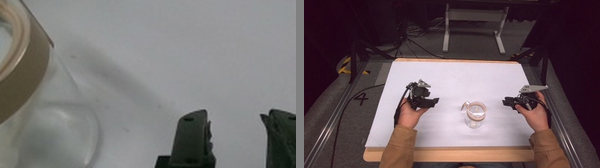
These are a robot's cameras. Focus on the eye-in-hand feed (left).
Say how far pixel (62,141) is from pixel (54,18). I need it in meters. 0.126 m
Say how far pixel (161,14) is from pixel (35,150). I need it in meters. 0.146 m
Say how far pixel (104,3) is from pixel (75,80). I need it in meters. 0.084 m
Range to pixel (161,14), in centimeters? 28.6 cm
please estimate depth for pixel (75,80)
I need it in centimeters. 26.2 cm
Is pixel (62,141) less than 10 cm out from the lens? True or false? false
